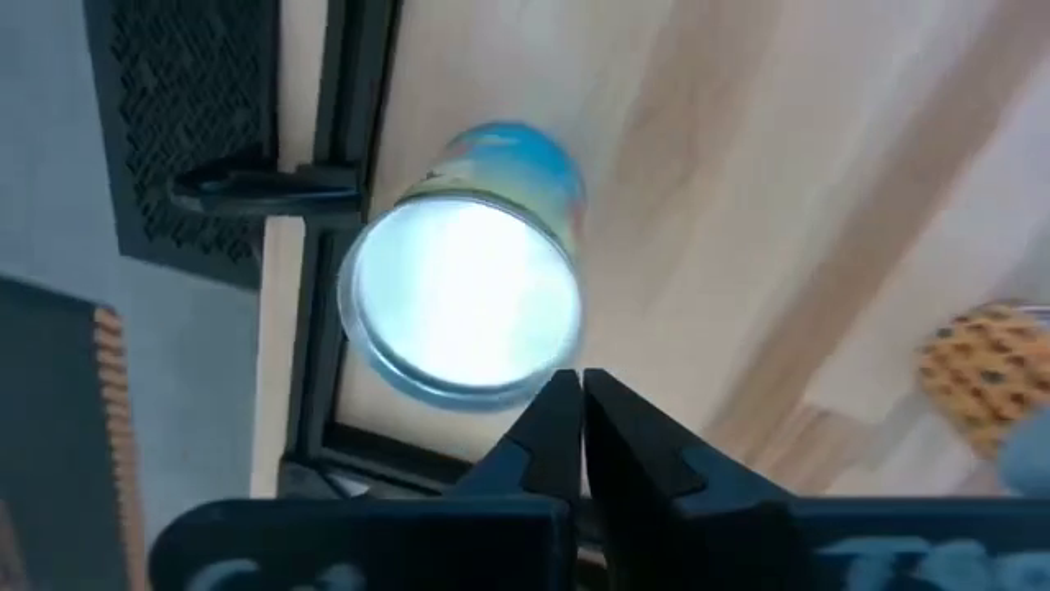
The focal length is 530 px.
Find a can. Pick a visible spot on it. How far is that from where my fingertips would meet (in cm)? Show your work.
Where the fingertips would meet: pixel (579, 394), depth: about 11.0 cm
Can: pixel (461, 302), depth: about 14.5 cm
Forward = object depth - fingertip depth = 14.5 - 11.0 = 3.5 cm
Right of the fingertips: about -2.9 cm
Down from the fingertips: about -1.9 cm
Distance = sqrt(forward^2 + right^2 + down^2) = sqrt(3.5^2 + (-2.9)^2 + (-1.9)^2) = 4.9 cm
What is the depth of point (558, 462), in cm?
6.7
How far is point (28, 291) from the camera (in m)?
1.375
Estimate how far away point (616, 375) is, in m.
0.267
